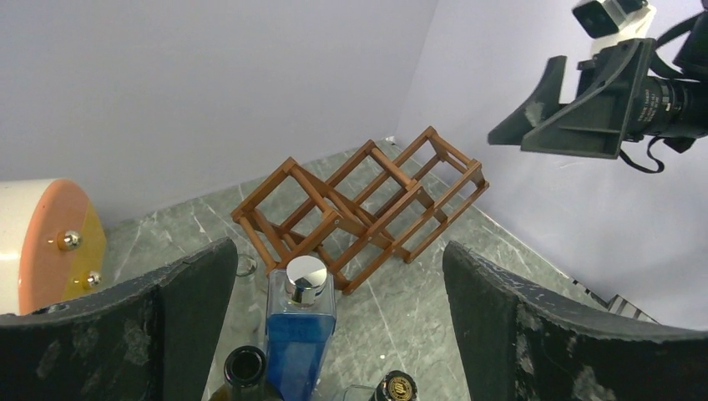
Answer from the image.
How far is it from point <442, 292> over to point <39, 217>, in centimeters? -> About 61.9 centimetres apart.
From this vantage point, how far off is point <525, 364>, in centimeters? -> The depth is 7.7 centimetres.
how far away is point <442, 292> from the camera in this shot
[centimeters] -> The camera is 70.3 centimetres from point <442, 292>.
